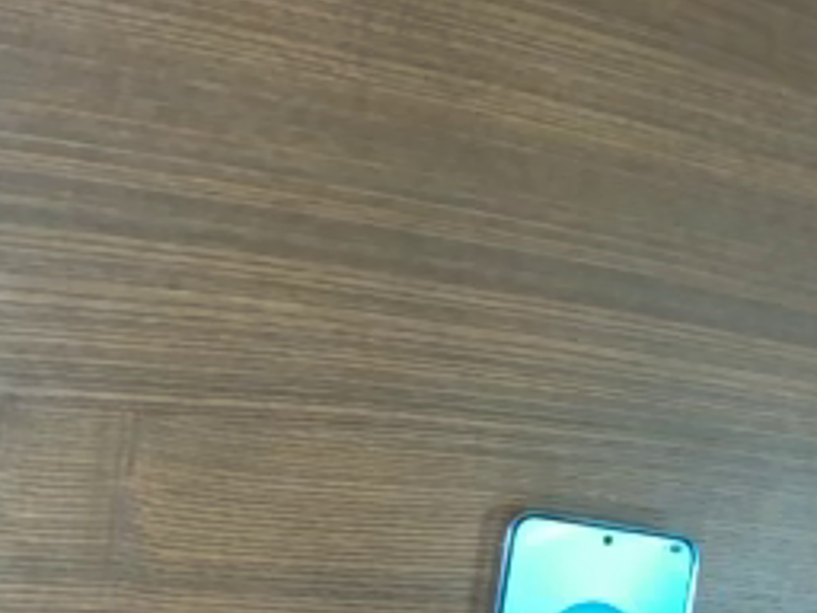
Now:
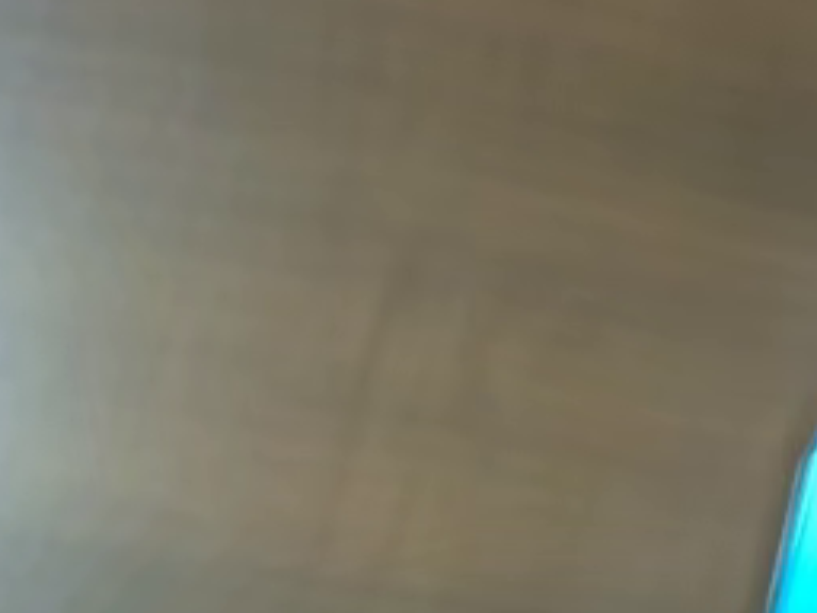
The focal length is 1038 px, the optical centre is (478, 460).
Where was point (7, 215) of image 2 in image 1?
out of view
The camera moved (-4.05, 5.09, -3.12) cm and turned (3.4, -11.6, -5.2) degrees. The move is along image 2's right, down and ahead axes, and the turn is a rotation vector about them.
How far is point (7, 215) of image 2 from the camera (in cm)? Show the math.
Match in image 1: out of view, so can't triangulate
Depth by eye ≈ 32.1 cm
